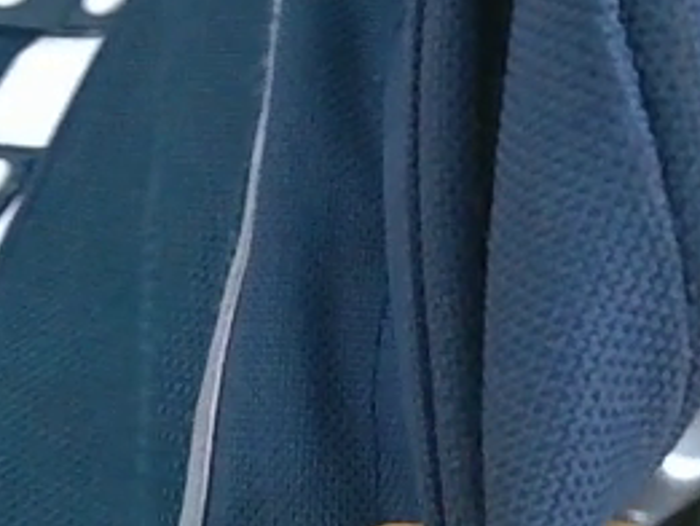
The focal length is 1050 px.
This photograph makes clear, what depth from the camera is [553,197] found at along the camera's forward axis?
7.1 cm

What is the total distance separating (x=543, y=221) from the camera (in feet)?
0.233

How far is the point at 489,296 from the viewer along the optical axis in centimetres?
7.4

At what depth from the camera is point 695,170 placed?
0.070 metres

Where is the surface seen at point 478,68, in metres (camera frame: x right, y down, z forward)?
(0.009, -0.014, 0.073)

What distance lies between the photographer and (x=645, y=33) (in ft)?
0.225

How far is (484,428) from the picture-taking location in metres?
0.072

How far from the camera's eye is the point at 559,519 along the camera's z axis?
0.069 meters

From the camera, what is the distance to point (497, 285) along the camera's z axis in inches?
2.89

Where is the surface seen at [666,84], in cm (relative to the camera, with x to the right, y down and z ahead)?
(2.2, -1.2, 6.9)

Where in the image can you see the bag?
(312, 226)
